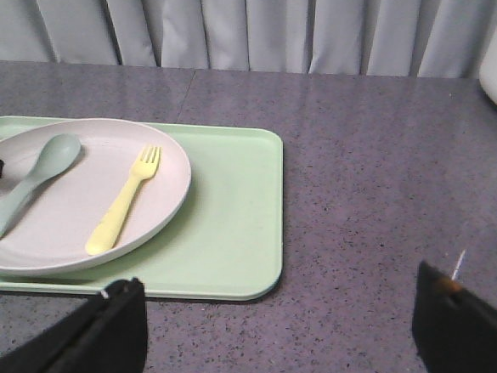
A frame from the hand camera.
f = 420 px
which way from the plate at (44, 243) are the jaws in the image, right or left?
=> right
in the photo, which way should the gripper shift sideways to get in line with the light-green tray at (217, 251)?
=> left
